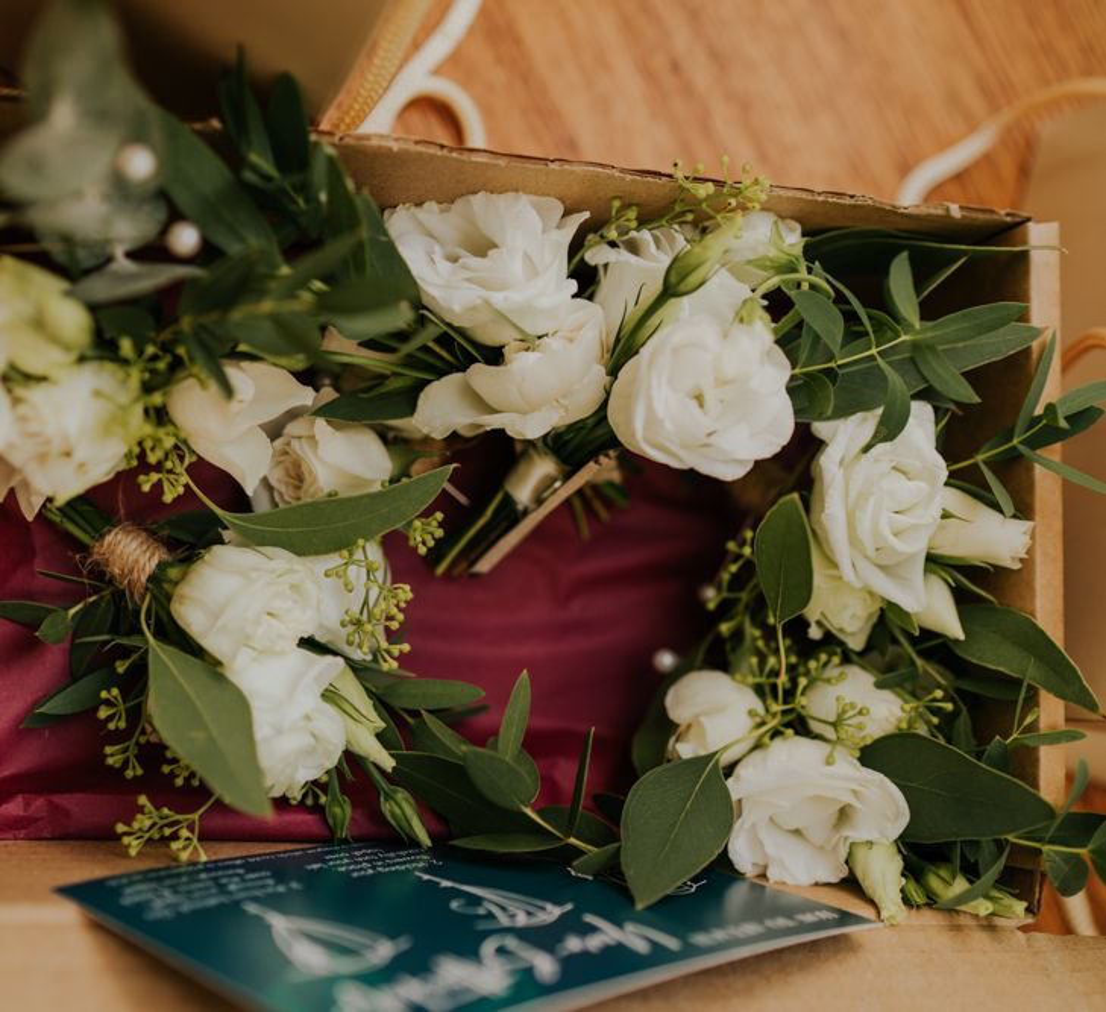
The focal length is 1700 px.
To pick up the jute twine wrap located at (128, 557), how wide is it across? approx. 1.8 cm
What's the distance to the white rose located at (879, 502) from the camera position? approx. 51.1 cm
Would you say the white rose located at (879, 502) is wider than 6.3 cm? Reply YES or NO. NO
Measure the white rose located at (879, 502) for me, longest side. approx. 5.7 cm
distance camera the jute twine wrap located at (128, 557) approx. 48.7 cm
